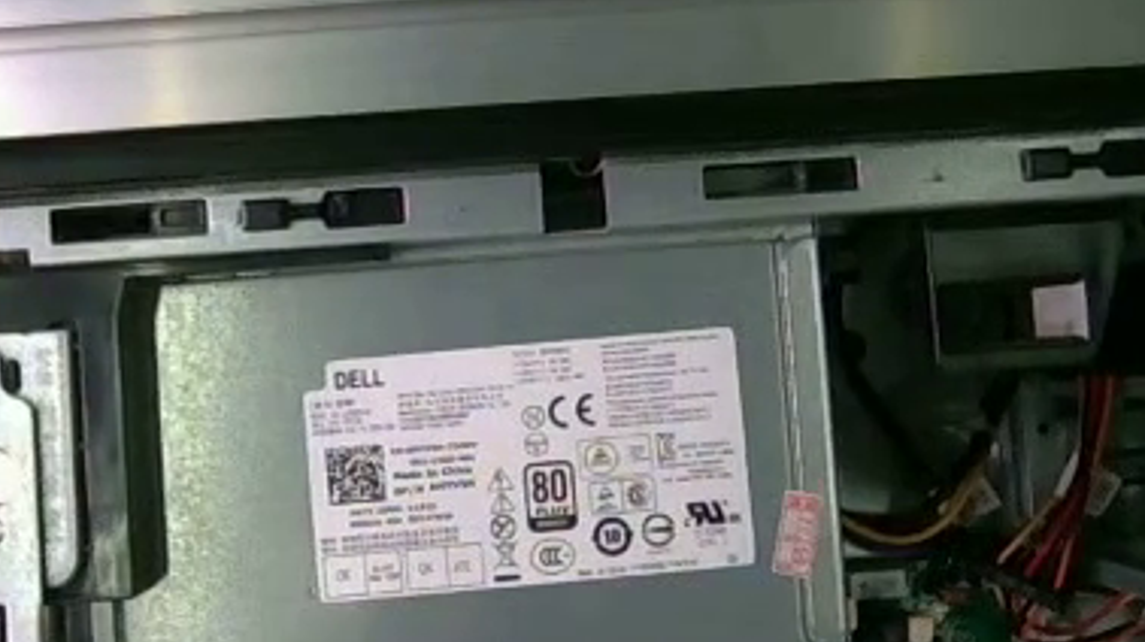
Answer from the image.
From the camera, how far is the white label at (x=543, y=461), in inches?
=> 8.4
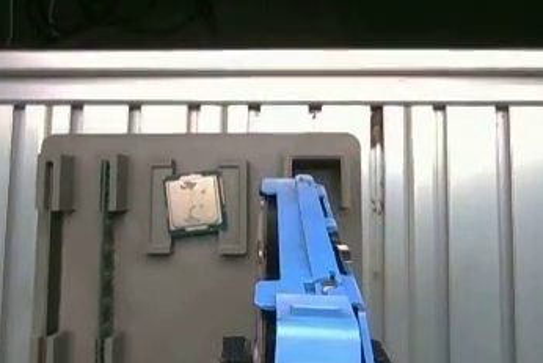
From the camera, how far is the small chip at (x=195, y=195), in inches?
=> 15.1
